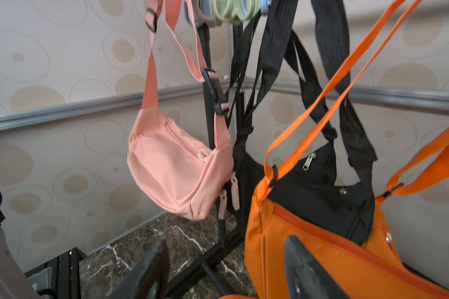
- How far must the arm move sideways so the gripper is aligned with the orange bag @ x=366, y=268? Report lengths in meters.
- 0.174 meters to the right
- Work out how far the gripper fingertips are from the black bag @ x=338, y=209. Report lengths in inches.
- 10.0 inches
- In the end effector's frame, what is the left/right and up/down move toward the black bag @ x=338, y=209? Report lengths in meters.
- 0.168 meters to the right, then 0.123 meters down
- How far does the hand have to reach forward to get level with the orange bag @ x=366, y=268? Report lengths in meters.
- 0.080 meters
